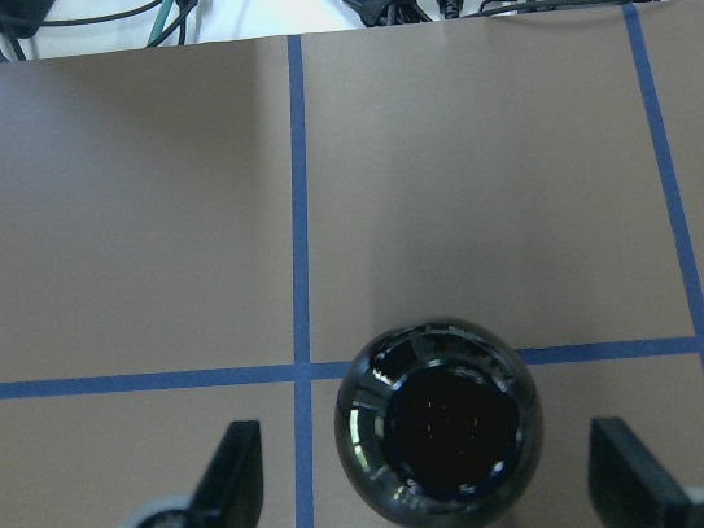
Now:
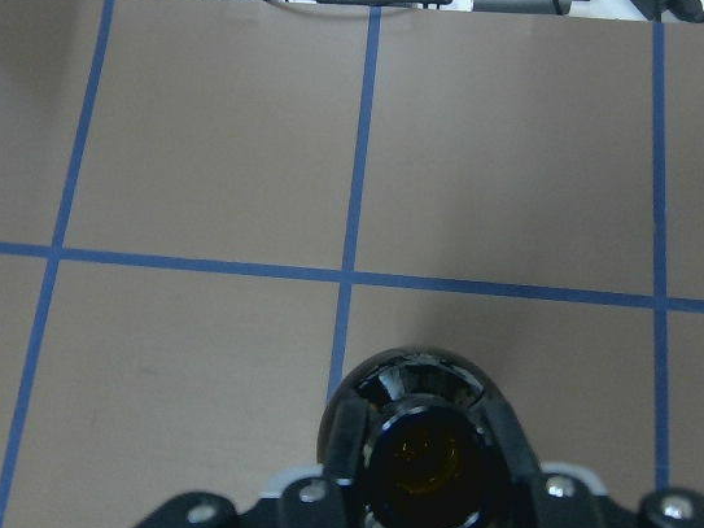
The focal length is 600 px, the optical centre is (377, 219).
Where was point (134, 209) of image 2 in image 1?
[390, 296]
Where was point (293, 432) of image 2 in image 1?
out of view
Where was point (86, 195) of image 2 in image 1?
[320, 286]
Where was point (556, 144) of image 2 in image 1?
out of view
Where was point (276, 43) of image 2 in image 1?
[518, 62]
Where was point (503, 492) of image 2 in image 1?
on the gripper
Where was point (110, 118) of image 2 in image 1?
[329, 183]
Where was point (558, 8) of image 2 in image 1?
out of view
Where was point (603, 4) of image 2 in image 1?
out of view
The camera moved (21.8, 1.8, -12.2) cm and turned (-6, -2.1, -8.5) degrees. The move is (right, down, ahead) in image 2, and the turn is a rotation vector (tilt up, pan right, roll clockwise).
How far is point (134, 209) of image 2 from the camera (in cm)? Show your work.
In image 1: (390, 296)
Lens distortion: small
Corrected for the turn = (390, 296) rotated by (6, 2.1, 8.5) degrees = (405, 236)
Disparity in x = 405 - 134 = 271 px
Pixels from centre = 405 - 377 = 28 px
Depth = (focal length · move right - pixels from centre · move ahead) / disparity = (600 · 21.8 - 28 · (-12.2)) / 271 = (13080 - (-341.6)) / 271 = 13421.6 / 271 = 49.5 cm
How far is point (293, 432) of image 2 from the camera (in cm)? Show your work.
In image 1: out of view, so can't triangulate
Estimated depth ≈ 44.9 cm
